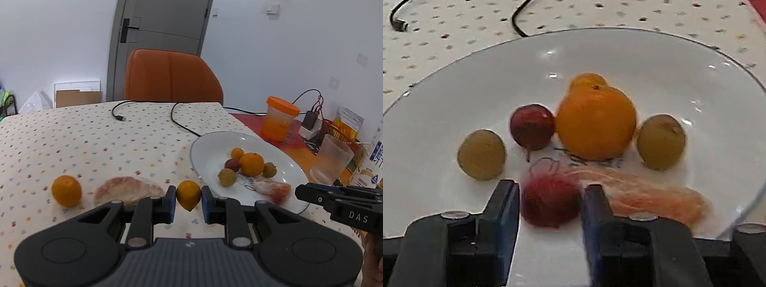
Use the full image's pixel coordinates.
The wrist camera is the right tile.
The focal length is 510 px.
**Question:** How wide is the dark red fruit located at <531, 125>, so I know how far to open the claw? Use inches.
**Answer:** My estimate is 1.0 in.

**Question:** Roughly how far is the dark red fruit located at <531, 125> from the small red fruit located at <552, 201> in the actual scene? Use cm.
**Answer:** Roughly 14.3 cm in a straight line.

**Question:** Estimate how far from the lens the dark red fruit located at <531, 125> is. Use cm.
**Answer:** 27.4 cm, roughly.

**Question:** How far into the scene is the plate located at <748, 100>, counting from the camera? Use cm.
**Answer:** Somewhere near 24.6 cm.

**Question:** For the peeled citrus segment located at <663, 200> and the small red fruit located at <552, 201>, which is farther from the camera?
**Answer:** It's the peeled citrus segment.

